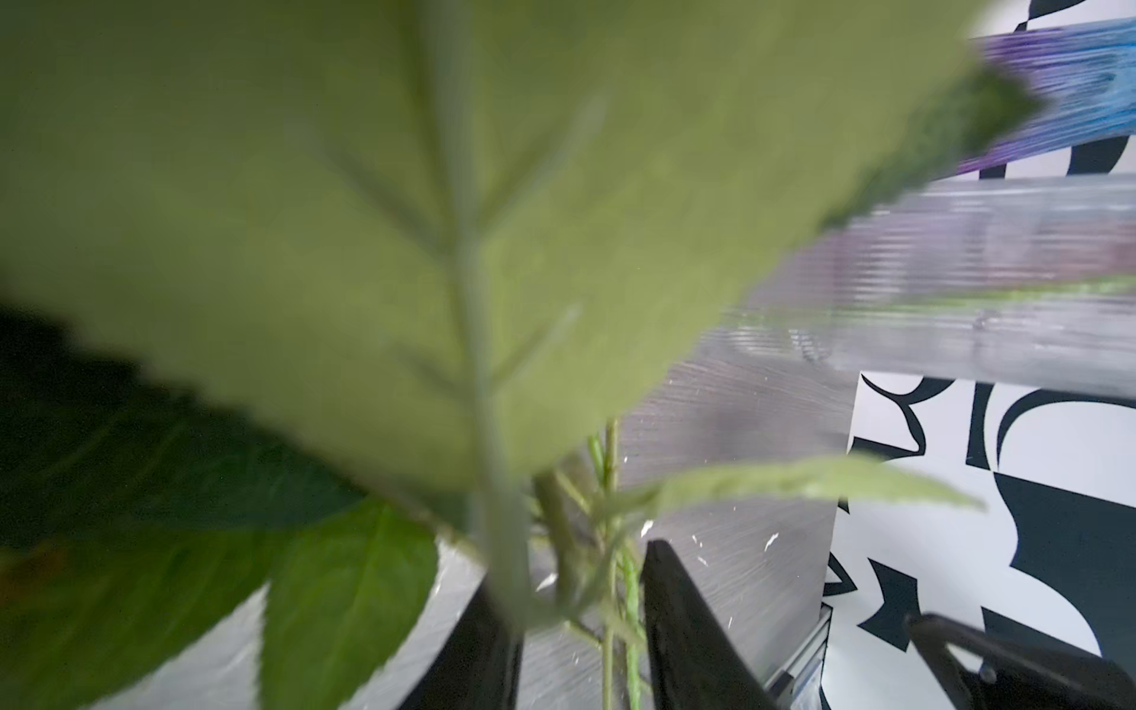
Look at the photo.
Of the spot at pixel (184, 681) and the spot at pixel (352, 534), the spot at pixel (352, 534) is higher.
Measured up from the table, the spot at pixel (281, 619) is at 4.3 cm.
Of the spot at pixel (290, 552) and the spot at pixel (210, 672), the spot at pixel (290, 552) is higher.
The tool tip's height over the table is 6.2 cm.
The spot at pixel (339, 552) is 3.4 cm above the table.
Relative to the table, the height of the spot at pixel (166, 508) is 3.4 cm.
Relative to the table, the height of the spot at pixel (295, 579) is 3.8 cm.
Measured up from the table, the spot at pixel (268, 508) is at 3.3 cm.
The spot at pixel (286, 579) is 3.8 cm above the table.
